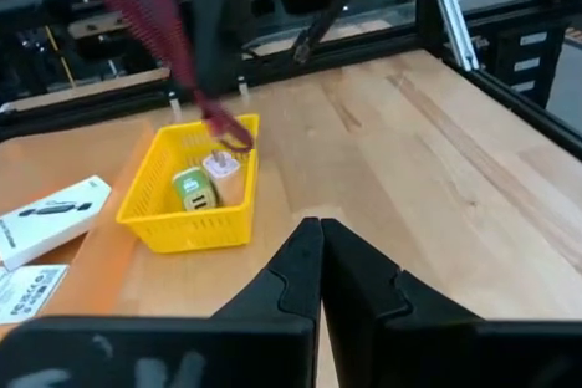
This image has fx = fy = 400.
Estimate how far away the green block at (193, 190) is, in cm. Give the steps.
True size ≈ 3.3 cm
Opposite edges: (179, 197), (211, 183)
Size in pixels = √((211 − 179)² + (197 − 183)²) = 35 px
Depth = focal length × true size / size in pixels = 400 × 3.3 / 35 = 37.7 cm
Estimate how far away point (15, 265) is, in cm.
35.5
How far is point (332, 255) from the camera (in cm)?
8.6
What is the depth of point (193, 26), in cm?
22.6
